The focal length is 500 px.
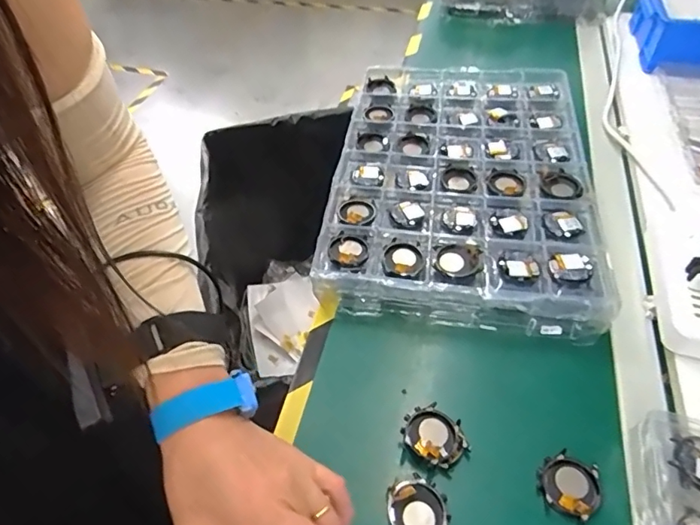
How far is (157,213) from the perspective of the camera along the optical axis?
34.2 centimetres

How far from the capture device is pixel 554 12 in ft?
3.179

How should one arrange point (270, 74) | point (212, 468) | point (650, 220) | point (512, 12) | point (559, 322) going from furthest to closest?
point (270, 74), point (512, 12), point (650, 220), point (559, 322), point (212, 468)

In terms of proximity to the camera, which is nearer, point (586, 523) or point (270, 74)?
point (586, 523)

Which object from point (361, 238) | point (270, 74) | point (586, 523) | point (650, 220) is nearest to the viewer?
point (586, 523)

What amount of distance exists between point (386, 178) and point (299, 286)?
1.999 ft

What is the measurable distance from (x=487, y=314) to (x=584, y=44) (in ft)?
2.244

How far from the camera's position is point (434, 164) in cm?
65.7

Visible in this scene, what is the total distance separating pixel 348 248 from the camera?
55.5cm

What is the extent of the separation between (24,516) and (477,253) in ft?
1.484

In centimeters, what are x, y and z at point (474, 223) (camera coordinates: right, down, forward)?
(14.3, -4.5, 58.4)

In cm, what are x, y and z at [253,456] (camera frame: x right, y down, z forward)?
(-5.5, 11.1, 28.5)

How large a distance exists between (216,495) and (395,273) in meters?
0.314

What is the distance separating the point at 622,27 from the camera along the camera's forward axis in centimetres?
92.3

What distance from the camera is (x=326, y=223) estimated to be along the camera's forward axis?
0.578 meters

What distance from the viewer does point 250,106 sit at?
222.9cm

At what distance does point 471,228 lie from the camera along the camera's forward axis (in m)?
0.574

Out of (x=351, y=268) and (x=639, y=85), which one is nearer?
(x=351, y=268)

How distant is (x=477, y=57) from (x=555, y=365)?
73.8 centimetres

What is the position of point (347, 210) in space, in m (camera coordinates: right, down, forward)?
(-0.003, -0.062, 0.598)

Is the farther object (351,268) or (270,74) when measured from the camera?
(270,74)

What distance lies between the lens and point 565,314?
0.497m

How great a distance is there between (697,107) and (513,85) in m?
0.272
